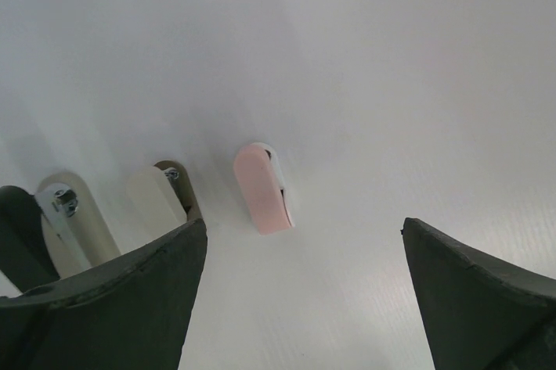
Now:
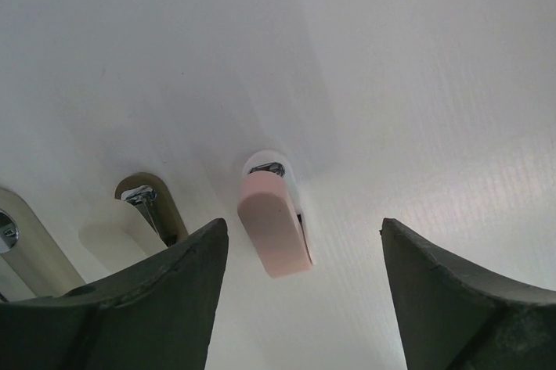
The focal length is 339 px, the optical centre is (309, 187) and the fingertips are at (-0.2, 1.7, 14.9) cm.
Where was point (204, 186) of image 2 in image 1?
[213, 170]
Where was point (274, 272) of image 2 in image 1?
[262, 229]
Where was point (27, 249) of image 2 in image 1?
[83, 219]
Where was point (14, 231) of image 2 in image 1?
[75, 204]
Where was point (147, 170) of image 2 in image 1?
[172, 159]
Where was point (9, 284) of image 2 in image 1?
[66, 245]
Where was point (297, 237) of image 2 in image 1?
[278, 202]
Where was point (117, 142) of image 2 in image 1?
[153, 138]
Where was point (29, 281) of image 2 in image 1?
[82, 244]
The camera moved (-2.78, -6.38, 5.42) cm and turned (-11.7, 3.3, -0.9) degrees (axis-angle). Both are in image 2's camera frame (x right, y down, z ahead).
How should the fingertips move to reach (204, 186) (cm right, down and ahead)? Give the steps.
Same point in image 1: (213, 170)
Lens distortion: small
With the camera's turn undone = (213, 170) rotated by (11.7, -3.3, 0.9) degrees = (189, 96)
Shift in y = 96 − 186 = -90 px
Pixels from centre = 96 − 187 = -91 px
Depth = (focal length × move down − pixels from centre × move ahead) / shift = (339 × (-6.38) − (-91) × 5.42) / (-90) = (-2162.82 − (-493.22)) / (-90) = -1669.6 / (-90) = 18.6 cm
Right of the camera = (x − centre x) × depth / focal length = (204 − 309) × 18.6 / 339 = -5.8 cm
Down from the camera = (y − centre y) × depth / focal length = (186 − 187) × 18.6 / 339 = -0.1 cm
Offset = (right, down, depth) − fingertips = (-5.8, -0.1, 18.6) − (-0.2, 1.7, 14.9) = (-5.6, -1.8, 3.7) cm
Would closing now pinch that exact spot? no
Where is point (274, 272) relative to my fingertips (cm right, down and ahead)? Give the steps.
Same point in image 1: (262, 229)
Lens distortion: small
With the camera's turn undone = (262, 229) rotated by (11.7, -3.3, 0.9) degrees = (242, 159)
Shift in y = 159 − 272 = -113 px
Pixels from centre = 159 − 187 = -28 px
Depth = (focal length × move down − pixels from centre × move ahead) / shift = (339 × (-6.38) − (-28) × 5.42) / (-113) = (-2162.82 − (-151.76)) / (-113) = -2011.06 / (-113) = 17.8 cm
Right of the camera = (x − centre x) × depth / focal length = (274 − 309) × 17.8 / 339 = -1.8 cm
Down from the camera = (y − centre y) × depth / focal length = (272 − 187) × 17.8 / 339 = 4.5 cm
Offset = (right, down, depth) − fingertips = (-1.8, 4.5, 17.8) − (-0.2, 1.7, 14.9) = (-1.6, 2.8, 2.9) cm
Would closing now pinch that exact spot? no
